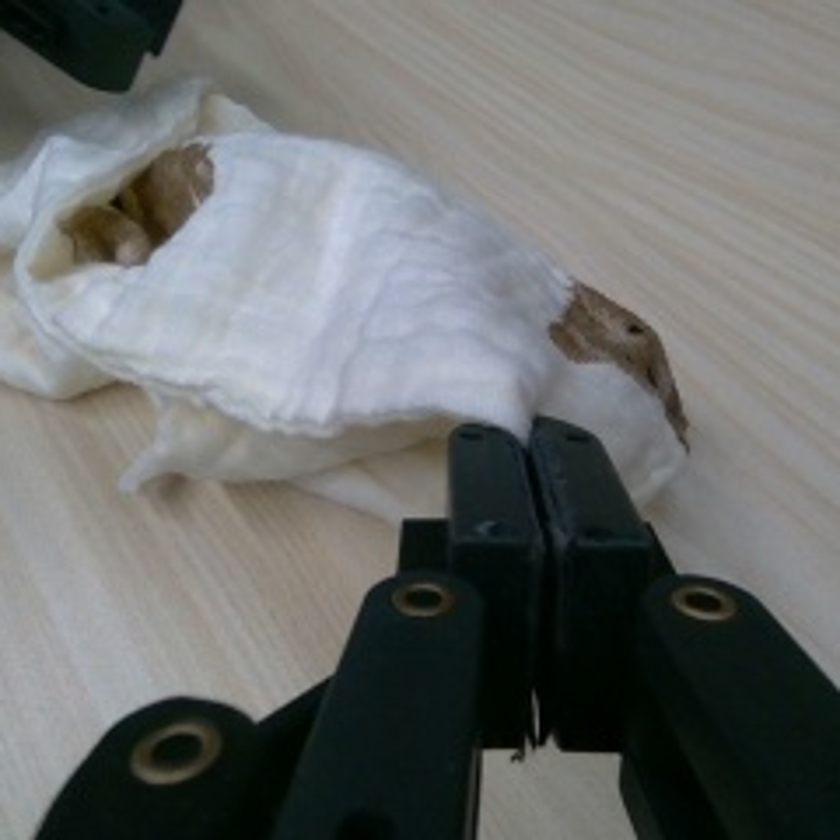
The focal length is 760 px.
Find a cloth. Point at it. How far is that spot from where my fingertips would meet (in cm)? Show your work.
Where the fingertips would meet: pixel (500, 464), depth ≈ 11.2 cm
Cloth: pixel (222, 260), depth ≈ 15.4 cm
Ahead = object depth - fingertip depth = 15.4 - 11.2 = 4.2 cm
Right of the fingertips ≈ -5.3 cm
Down from the fingertips ≈ -3.9 cm
Straight-line distance = sqrt(ahead^2 + right^2 + down^2) = sqrt(4.2^2 + (-5.3)^2 + (-3.9)^2) = 7.8 cm
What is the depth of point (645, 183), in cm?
22.6
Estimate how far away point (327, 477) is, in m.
0.169
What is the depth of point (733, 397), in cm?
18.4
